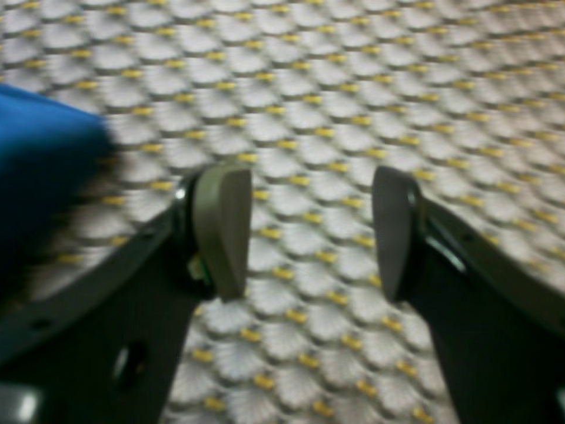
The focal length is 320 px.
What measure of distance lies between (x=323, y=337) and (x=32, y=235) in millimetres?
177

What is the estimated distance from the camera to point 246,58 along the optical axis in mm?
230

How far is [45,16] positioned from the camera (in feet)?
0.762

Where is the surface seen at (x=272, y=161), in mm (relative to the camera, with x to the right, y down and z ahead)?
(-6, -33, 214)

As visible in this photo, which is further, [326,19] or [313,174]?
[326,19]

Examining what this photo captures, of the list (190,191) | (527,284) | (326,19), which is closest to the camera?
(527,284)

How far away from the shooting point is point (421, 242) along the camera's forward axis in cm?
8.1

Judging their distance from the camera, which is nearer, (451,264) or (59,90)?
(451,264)

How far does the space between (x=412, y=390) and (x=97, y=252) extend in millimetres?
202

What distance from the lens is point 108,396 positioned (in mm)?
64

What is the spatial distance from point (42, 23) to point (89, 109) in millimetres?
74

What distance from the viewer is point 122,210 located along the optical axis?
0.203m

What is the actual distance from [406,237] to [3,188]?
20.0 cm

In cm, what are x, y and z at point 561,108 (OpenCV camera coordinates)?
(21.6, -8.1, 23.0)

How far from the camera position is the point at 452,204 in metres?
0.209

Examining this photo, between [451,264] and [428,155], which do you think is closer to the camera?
[451,264]

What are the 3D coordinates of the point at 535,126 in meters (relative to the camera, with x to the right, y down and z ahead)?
(0.190, -0.065, 0.225)

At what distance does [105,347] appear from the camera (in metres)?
0.064

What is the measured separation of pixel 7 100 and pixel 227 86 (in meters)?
0.122

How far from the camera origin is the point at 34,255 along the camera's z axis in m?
0.197

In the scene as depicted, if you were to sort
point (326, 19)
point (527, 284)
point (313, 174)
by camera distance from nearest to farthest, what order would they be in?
point (527, 284), point (313, 174), point (326, 19)

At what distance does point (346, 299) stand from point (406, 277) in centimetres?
11.2

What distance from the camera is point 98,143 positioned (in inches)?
8.10
